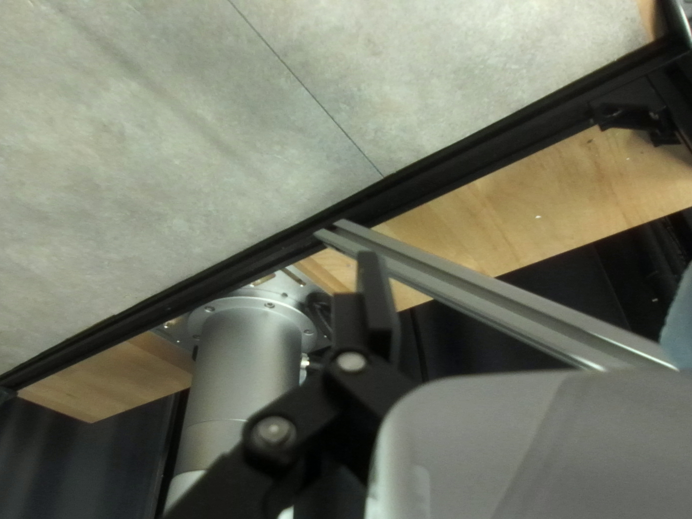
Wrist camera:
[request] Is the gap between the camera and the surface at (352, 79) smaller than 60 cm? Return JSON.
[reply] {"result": true}
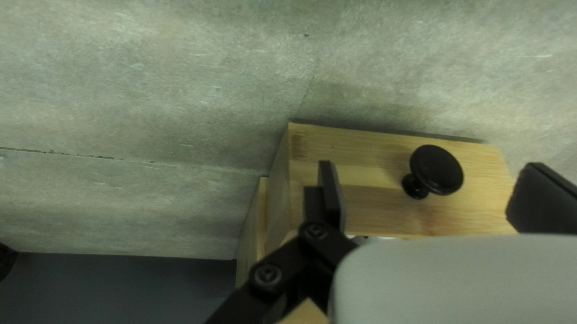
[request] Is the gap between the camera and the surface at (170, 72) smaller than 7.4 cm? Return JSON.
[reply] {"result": false}
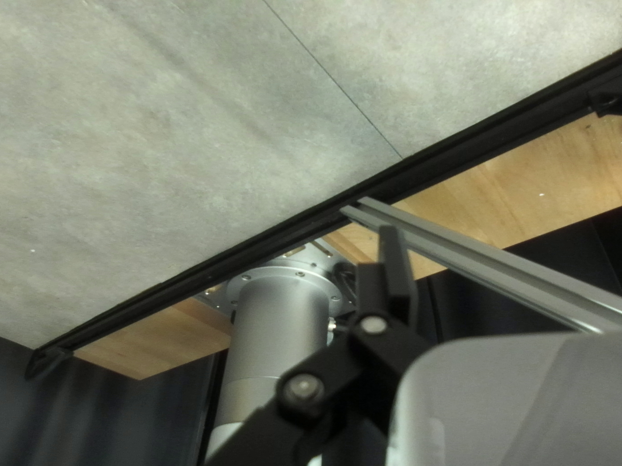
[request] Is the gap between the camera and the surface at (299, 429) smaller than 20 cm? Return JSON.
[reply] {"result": true}
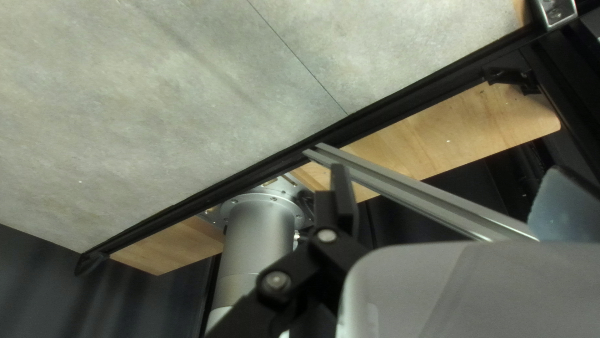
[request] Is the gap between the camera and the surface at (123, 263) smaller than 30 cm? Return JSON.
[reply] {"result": false}
